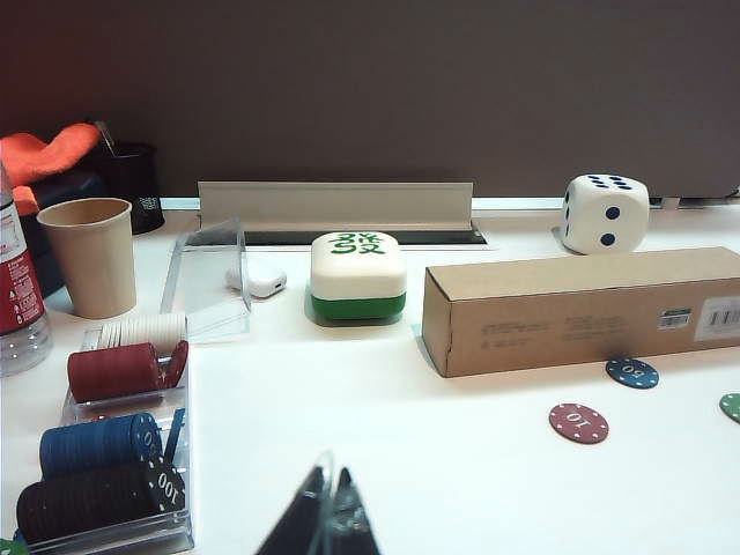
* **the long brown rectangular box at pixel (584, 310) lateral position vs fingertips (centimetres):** right: 16
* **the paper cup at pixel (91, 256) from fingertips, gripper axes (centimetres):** left: 24 / down: 12 / forward: 34
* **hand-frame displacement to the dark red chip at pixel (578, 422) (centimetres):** right: 14 / down: 18 / forward: 20
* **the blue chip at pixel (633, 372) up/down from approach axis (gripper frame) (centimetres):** down: 19
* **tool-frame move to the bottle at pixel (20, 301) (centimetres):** left: 26 / down: 12 / forward: 26
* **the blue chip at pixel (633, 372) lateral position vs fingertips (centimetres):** right: 20
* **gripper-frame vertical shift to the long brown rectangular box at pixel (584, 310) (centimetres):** down: 14
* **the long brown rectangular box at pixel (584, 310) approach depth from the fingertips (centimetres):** 28
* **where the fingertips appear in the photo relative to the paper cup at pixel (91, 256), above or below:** below
